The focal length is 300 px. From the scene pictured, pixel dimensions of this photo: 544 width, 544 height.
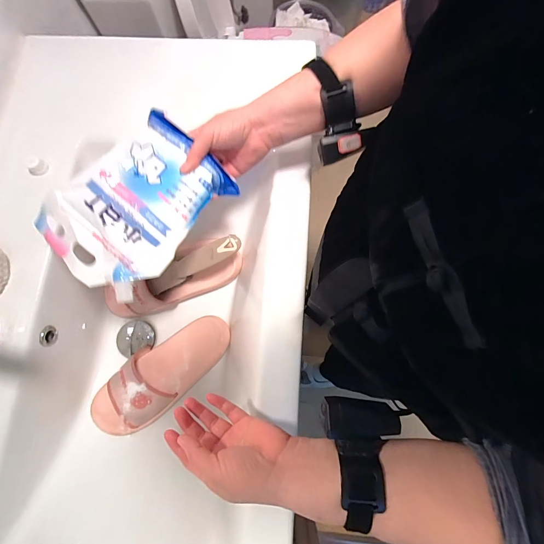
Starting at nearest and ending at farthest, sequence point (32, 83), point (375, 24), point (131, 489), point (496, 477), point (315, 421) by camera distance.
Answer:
point (496, 477), point (375, 24), point (131, 489), point (32, 83), point (315, 421)

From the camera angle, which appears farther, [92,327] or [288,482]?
[92,327]

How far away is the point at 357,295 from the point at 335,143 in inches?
8.21

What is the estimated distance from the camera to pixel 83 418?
0.51m

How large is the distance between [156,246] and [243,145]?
16.5 cm

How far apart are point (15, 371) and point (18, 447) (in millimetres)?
151

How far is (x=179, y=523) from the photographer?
41.4 cm

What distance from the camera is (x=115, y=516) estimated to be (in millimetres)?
424

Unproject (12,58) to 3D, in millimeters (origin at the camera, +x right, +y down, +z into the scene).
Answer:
(-443, -365, 520)

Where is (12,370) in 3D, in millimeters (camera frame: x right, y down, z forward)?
(-351, 133, 412)

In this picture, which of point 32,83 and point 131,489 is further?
point 32,83

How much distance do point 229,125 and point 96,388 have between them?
1.616 ft

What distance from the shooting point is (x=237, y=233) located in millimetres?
528

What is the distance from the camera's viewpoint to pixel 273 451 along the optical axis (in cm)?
29.0

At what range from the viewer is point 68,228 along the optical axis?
364 mm

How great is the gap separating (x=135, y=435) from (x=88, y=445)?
72 mm

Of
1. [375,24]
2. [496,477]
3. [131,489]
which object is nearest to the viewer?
[496,477]

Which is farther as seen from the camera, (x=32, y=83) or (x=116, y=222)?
(x=32, y=83)

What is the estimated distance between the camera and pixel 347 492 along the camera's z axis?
25.4cm

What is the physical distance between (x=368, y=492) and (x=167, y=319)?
0.45 meters

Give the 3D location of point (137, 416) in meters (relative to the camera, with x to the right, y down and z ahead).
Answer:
(-0.212, 0.227, 0.480)

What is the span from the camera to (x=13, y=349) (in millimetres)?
417

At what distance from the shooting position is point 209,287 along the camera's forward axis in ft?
1.81
